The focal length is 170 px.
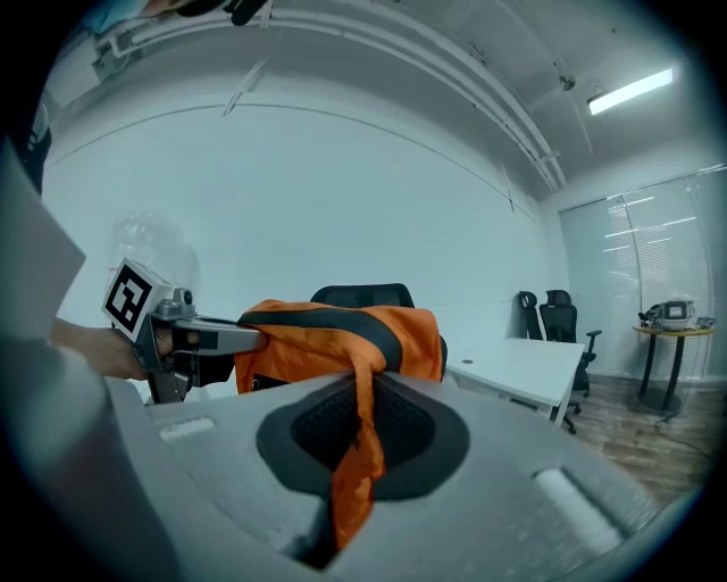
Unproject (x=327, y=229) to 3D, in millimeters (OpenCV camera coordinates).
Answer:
(-162, -253, 716)

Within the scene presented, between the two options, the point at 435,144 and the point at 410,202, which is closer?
the point at 410,202

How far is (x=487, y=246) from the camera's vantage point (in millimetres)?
1173

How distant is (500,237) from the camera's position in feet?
4.175

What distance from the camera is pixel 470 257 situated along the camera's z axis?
1071mm

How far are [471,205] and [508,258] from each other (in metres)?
0.629

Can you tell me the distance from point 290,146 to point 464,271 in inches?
48.35

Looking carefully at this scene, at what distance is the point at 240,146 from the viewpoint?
576mm

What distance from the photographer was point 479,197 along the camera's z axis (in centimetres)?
120.9

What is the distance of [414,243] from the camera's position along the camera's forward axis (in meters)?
0.886

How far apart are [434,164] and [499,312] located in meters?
1.235

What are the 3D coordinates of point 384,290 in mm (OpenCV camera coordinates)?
(67, 11, 586)

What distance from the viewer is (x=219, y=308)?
53.7cm

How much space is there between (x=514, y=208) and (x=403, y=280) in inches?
72.34

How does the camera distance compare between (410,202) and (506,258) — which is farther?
(506,258)

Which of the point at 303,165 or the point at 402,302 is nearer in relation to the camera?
the point at 402,302

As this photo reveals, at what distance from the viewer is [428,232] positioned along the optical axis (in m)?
0.935
